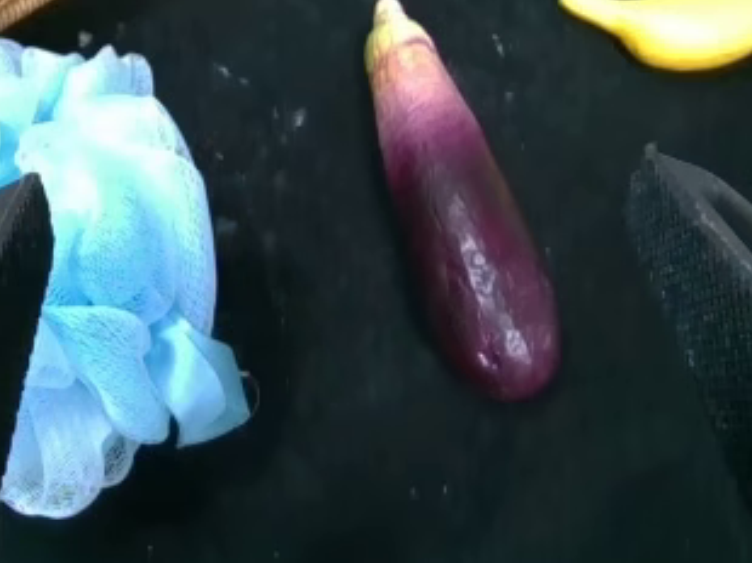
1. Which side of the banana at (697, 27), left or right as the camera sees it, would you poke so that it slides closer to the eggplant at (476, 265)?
right
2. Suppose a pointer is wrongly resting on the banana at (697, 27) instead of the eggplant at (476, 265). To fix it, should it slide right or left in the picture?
left
